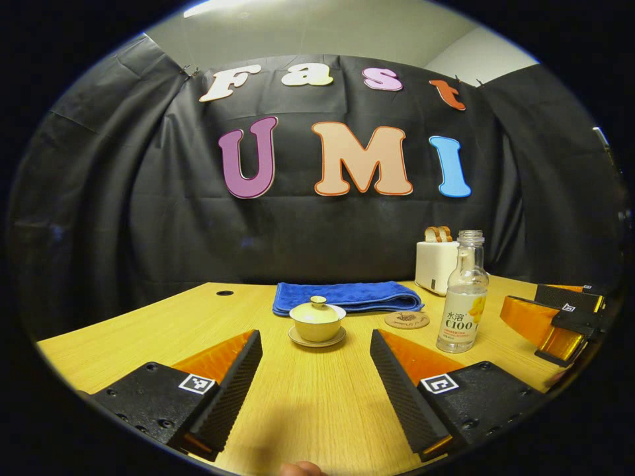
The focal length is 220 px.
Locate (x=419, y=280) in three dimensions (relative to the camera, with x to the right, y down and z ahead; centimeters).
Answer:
(33.4, 15.6, 62.0)

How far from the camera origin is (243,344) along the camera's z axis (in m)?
0.117

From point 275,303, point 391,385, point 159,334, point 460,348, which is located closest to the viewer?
point 391,385

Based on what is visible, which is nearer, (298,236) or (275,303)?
(275,303)

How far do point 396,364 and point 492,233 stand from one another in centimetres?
90.6

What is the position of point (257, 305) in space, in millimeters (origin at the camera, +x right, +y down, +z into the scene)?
(-148, 189, 486)

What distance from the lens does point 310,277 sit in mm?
716

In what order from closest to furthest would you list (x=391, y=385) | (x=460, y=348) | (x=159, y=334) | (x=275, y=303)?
(x=391, y=385) → (x=460, y=348) → (x=159, y=334) → (x=275, y=303)

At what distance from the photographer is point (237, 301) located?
19.79 inches

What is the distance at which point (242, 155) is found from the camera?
662mm

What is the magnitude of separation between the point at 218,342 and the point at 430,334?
34.9cm

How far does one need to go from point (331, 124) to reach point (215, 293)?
0.747 meters

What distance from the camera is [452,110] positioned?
650 millimetres

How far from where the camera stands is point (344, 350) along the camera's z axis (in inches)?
10.44

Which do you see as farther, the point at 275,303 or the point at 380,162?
the point at 380,162

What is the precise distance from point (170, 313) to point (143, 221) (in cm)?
46.3

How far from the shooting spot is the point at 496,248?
66.7 centimetres

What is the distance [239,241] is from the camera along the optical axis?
70.3 centimetres

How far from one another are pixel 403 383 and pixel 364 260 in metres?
0.641

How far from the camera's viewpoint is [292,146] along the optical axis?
26.31 inches

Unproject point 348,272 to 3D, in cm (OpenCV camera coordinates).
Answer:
(10.8, 13.2, 70.9)

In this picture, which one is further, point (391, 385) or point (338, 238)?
point (338, 238)

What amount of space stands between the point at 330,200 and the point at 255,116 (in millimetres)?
496
